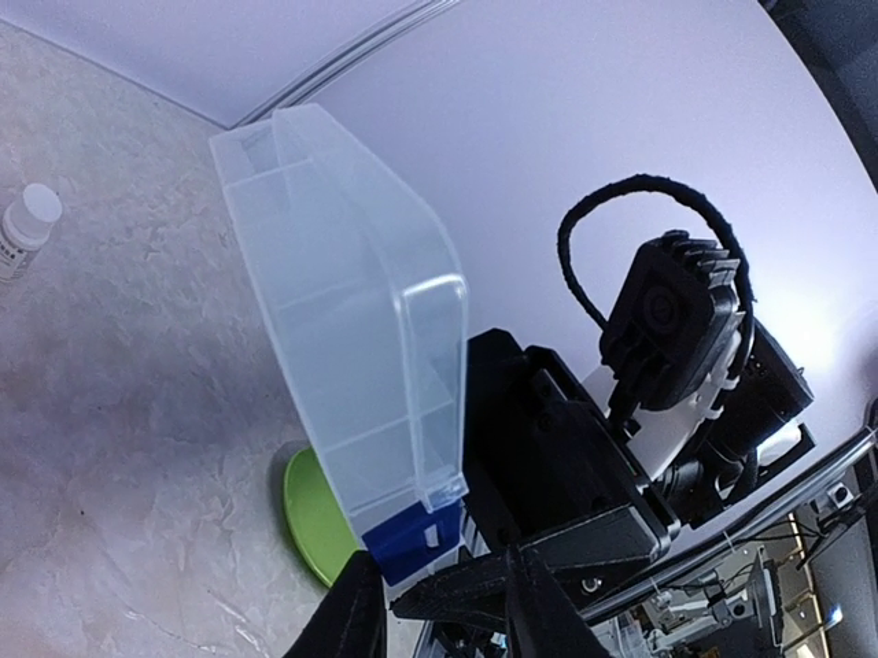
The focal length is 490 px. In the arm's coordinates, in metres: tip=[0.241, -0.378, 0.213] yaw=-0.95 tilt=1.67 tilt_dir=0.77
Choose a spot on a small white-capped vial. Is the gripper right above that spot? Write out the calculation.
Small white-capped vial: pixel (28, 226)
Spot straight below the gripper: (414, 583)
Gap right in the image: about -0.190 m
Gap up in the image: about 0.126 m
Image right, in the arm's axes = (cos(yaw), sin(yaw)) = (cos(-0.95), sin(-0.95)) = (0.582, -0.813)
Image up, in the arm's axes = (-sin(yaw), cos(yaw)) = (0.813, 0.582)
Move = gap right * image right + gap up * image up = -0.190 * (0.582, -0.813) + 0.126 * (0.813, 0.582) = (-0.008, 0.228) m
New position = tip + move = (0.241, -0.378) + (-0.008, 0.228) = (0.233, -0.150) m
Length of the move = sqrt((-0.008)^2 + 0.228^2) = 0.228 m
Lined up (within 0.02 m)? 0.228 >= 0.02, so no
